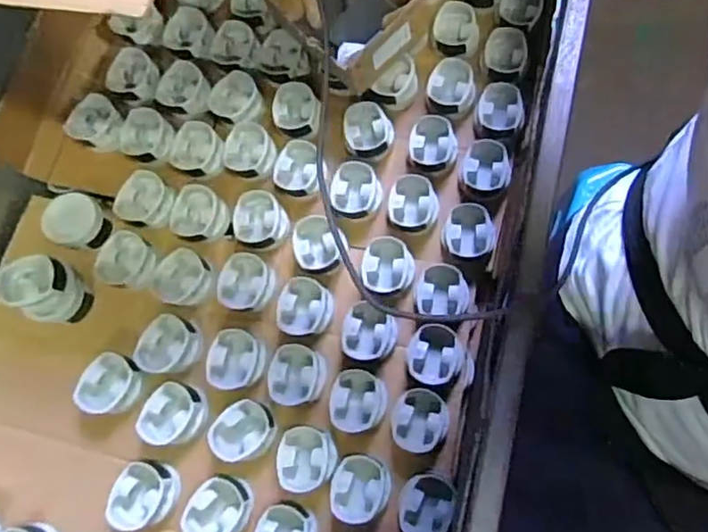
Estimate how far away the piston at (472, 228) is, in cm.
86.8
